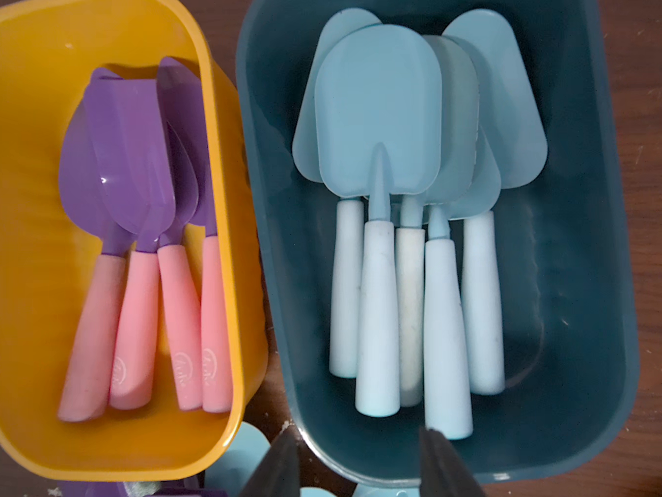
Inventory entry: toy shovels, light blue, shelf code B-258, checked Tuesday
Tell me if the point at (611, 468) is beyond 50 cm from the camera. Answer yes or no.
No
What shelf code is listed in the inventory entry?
B-258
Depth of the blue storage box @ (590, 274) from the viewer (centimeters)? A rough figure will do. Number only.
17
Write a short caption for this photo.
Small shovel-like tools sorted by colour into two bins
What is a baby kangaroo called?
A joey
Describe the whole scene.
Two plastic bins sit side by side on a dark brown wooden surface, seen from above. The yellow one holds purple shovel-like tools with pink handles, and the dark blue-green one holds light blue tools of a similar kind. Dark gripper tips show at the bottom edge, near a few more light blue and purple items.
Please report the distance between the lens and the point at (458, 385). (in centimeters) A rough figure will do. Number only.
17
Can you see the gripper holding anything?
Nothing clearly visible in its grip
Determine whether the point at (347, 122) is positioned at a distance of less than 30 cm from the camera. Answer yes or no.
Yes
